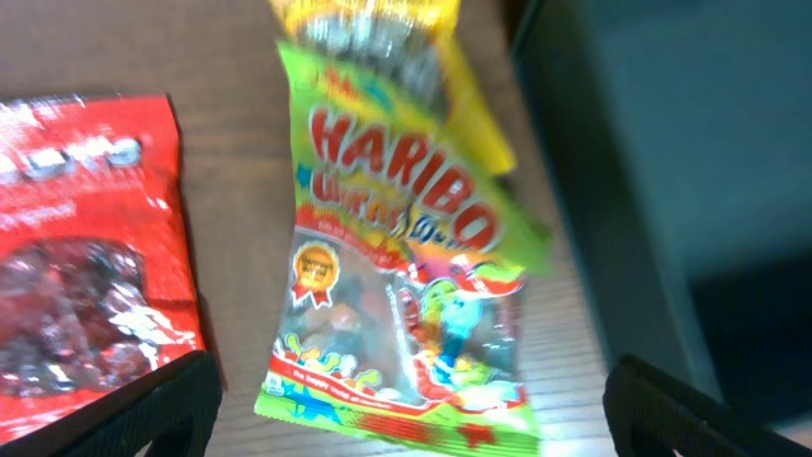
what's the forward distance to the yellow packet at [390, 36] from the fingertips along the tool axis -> About 14.1 cm, forward only.
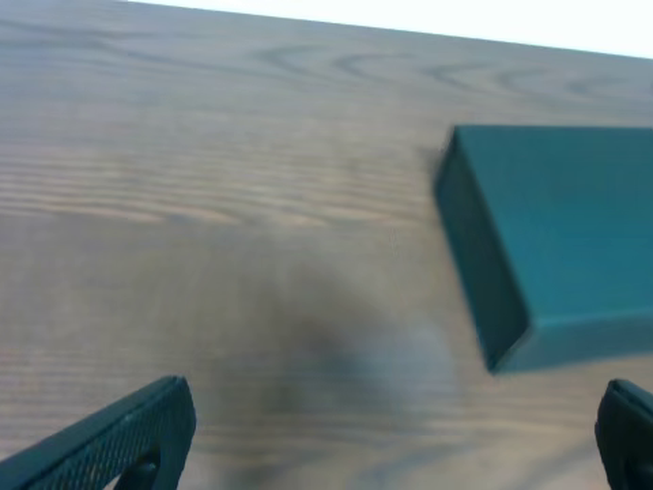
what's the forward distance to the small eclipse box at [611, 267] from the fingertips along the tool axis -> About 18.4 cm, forward only.
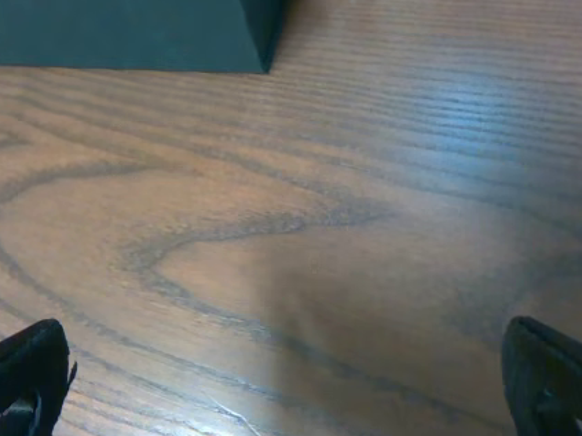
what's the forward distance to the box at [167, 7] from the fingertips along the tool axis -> About 13.7 cm, forward only.
